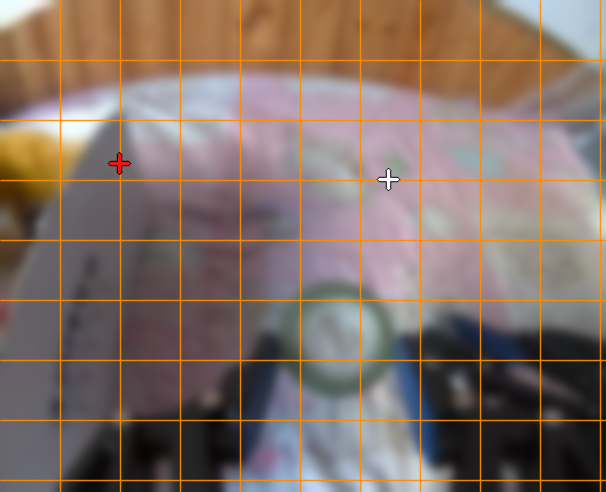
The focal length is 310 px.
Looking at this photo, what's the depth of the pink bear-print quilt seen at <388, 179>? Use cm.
about 31.1 centimeters
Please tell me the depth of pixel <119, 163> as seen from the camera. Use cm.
about 18.6 centimeters
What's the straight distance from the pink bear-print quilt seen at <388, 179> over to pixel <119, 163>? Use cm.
about 25.5 centimeters
